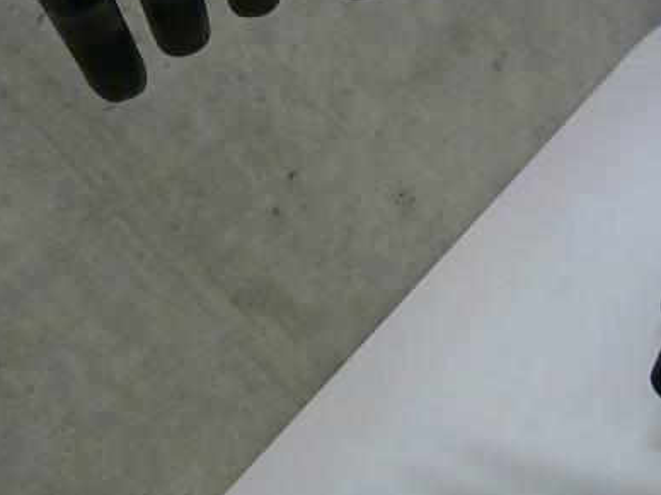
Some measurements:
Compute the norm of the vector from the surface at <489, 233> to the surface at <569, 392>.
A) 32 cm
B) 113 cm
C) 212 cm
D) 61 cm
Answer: A
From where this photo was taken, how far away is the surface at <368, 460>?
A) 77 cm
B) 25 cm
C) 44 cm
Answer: C
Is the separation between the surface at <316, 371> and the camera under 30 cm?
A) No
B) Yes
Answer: A
